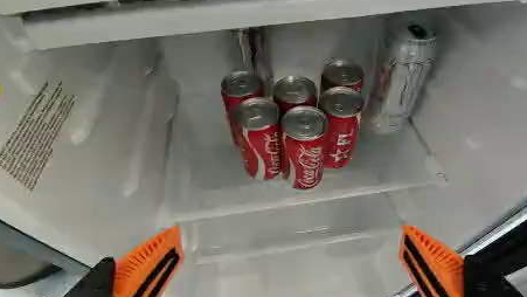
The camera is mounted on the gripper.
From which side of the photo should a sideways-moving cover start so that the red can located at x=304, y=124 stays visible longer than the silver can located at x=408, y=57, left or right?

Right

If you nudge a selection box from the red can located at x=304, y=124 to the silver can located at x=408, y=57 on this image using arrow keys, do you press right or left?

Right

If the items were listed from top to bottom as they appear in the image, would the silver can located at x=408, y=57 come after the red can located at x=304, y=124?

No

